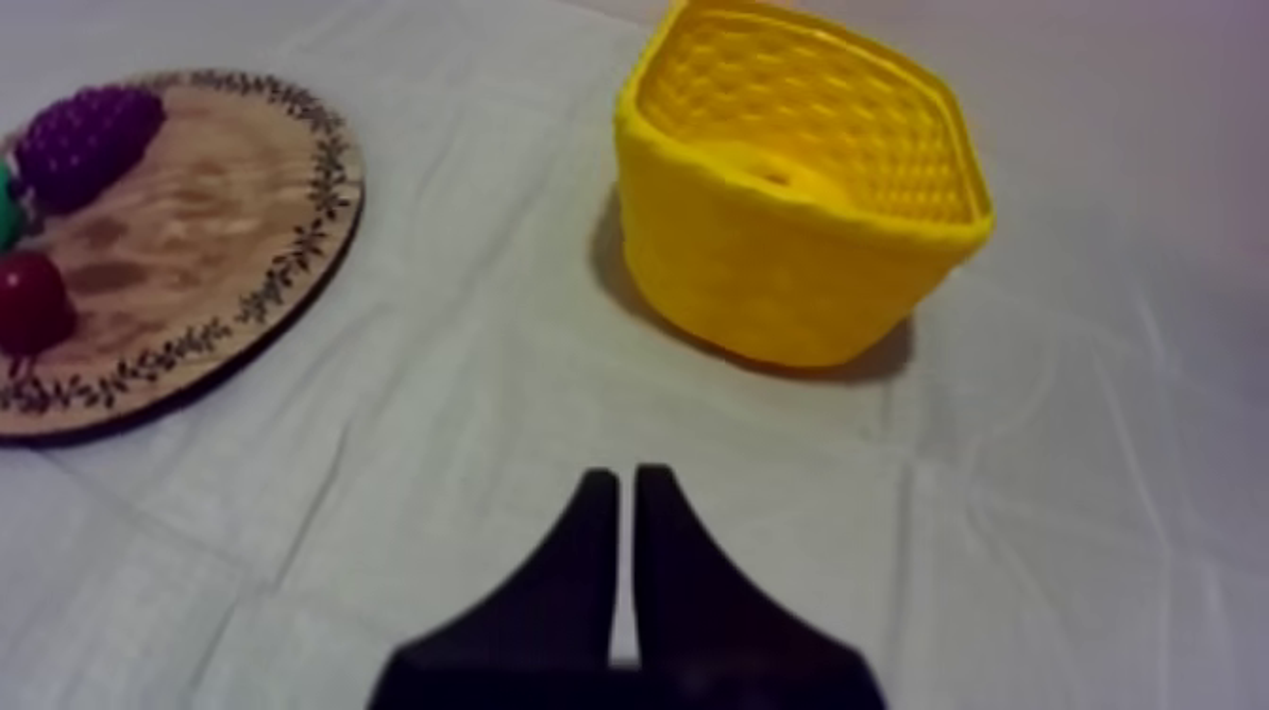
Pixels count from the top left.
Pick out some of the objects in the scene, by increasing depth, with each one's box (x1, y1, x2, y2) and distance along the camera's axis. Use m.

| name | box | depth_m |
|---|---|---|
| purple toy grapes | [15, 87, 166, 213] | 0.302 |
| round wooden board | [0, 70, 364, 440] | 0.349 |
| yellow plastic basket | [616, 0, 993, 366] | 0.463 |

